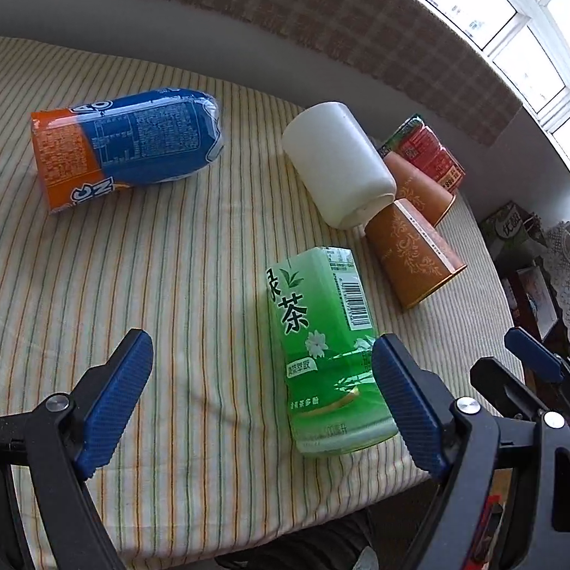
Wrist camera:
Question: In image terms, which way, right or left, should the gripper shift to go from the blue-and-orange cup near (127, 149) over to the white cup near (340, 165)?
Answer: right

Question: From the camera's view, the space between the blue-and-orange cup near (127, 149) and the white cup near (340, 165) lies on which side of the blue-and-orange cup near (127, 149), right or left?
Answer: right

